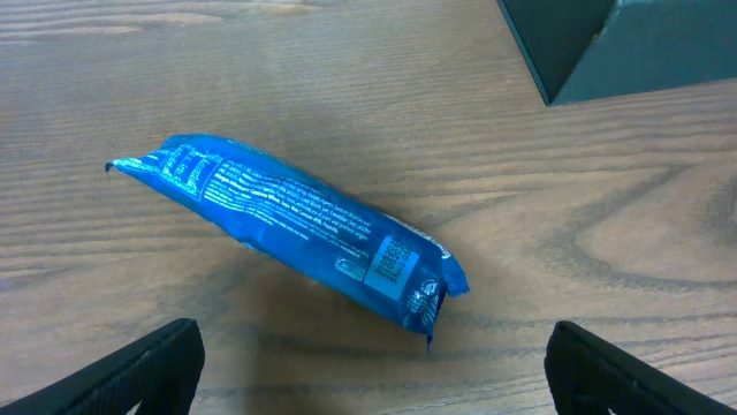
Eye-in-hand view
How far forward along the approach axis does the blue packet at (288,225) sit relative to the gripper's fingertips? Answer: Approximately 3.3in
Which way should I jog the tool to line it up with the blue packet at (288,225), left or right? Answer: Left
